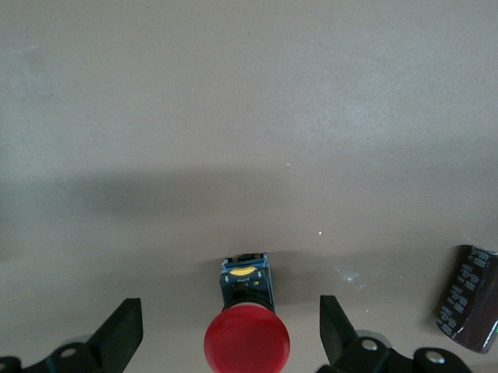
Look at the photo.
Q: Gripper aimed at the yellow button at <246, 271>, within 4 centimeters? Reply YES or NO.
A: YES.
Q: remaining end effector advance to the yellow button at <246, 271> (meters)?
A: About 0.010 meters.
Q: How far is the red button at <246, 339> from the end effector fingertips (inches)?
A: About 1.3 inches.
